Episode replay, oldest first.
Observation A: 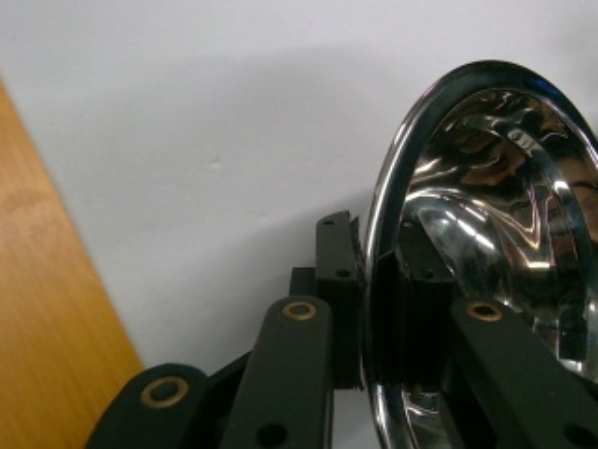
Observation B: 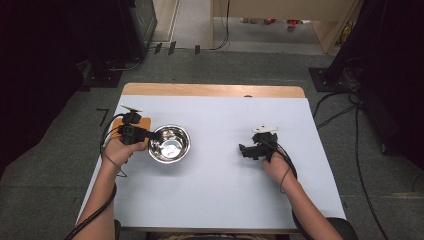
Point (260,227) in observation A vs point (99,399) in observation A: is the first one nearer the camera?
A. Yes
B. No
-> B. No
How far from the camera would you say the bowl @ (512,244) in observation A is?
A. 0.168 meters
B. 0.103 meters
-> A. 0.168 meters
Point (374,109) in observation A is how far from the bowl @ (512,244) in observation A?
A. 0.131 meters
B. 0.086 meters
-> B. 0.086 meters
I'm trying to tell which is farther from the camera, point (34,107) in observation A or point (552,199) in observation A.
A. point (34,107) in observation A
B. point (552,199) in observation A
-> B. point (552,199) in observation A
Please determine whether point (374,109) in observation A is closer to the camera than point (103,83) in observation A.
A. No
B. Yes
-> A. No
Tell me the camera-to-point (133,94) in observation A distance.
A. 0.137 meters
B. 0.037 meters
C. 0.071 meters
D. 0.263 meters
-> A. 0.137 meters
